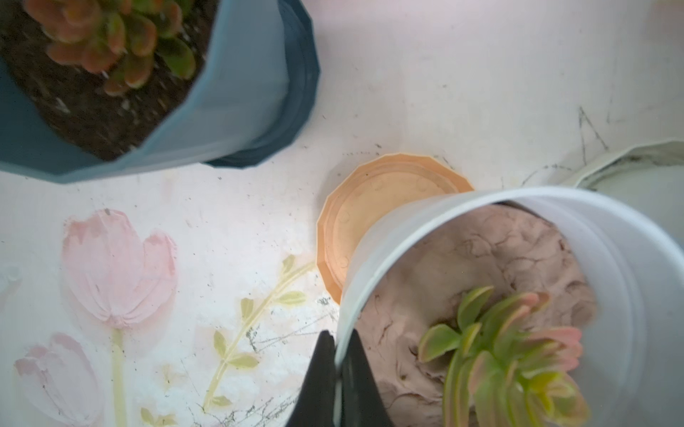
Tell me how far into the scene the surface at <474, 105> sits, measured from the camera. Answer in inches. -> Approximately 7.5 inches.
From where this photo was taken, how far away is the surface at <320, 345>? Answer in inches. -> Approximately 3.3 inches.
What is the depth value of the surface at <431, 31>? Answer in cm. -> Approximately 18.3 centimeters.
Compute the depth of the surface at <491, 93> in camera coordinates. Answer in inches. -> Approximately 7.4 inches.
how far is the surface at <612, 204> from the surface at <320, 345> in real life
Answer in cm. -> Approximately 10.6 centimeters.
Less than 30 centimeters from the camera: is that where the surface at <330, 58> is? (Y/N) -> Y.
